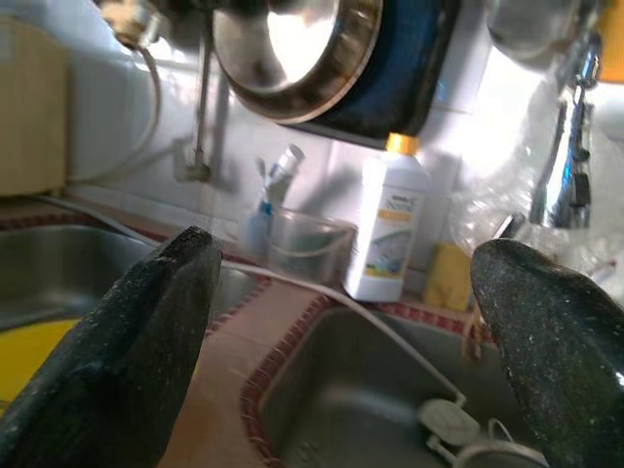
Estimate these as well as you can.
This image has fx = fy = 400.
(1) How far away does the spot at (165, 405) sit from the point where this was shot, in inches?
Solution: Roughly 2.7 in from the viewpoint.
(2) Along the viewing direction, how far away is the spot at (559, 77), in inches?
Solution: It's about 15.8 in away.
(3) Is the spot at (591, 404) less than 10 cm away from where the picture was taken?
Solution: Yep.
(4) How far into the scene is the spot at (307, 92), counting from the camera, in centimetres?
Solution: Depth: 54.2 cm.
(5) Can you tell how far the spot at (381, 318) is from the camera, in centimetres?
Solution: About 54.1 cm from the camera.
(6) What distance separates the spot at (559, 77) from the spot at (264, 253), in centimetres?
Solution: Somewhere around 42.8 cm.
